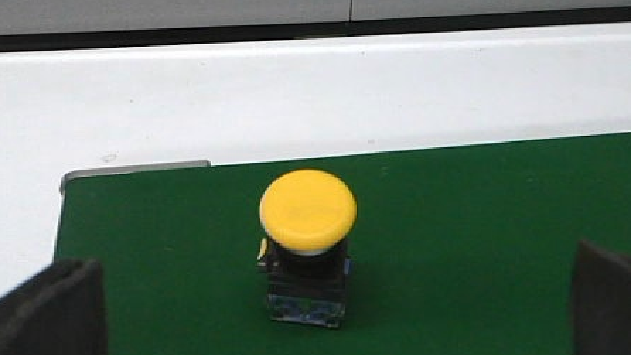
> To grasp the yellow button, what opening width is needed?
3.6 cm
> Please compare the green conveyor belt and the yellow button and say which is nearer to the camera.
The yellow button
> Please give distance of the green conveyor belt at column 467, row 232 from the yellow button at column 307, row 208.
11.8 cm
